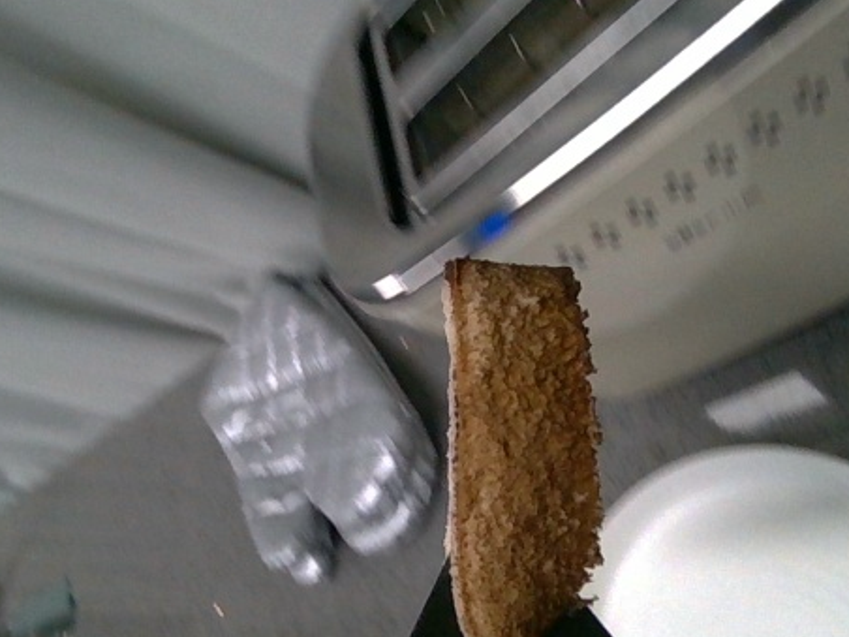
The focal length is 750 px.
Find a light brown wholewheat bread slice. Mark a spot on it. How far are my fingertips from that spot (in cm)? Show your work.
Where the fingertips would meet: pixel (471, 558), depth ~ 10.0 cm
Light brown wholewheat bread slice: pixel (526, 512), depth ~ 8.0 cm
Ahead = object depth - fingertip depth = 8.0 - 10.0 = -2.0 cm
Right of the fingertips ~ 0.4 cm
Down from the fingertips ~ -0.9 cm
Total distance = sqrt(ahead**2 + right**2 + down**2) = sqrt((-2.0)**2 + 0.4**2 + (-0.9)**2) = 2.2 cm
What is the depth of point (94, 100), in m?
0.476
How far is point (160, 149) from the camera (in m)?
0.497
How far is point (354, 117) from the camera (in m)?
0.292
